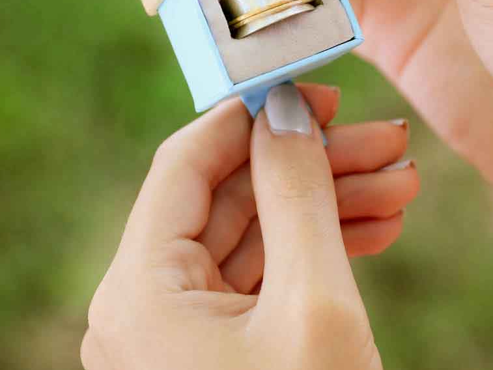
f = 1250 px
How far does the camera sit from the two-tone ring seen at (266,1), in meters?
0.282 meters

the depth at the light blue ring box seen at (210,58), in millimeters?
282 millimeters

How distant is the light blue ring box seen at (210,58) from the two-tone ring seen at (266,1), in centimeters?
1.8 centimeters

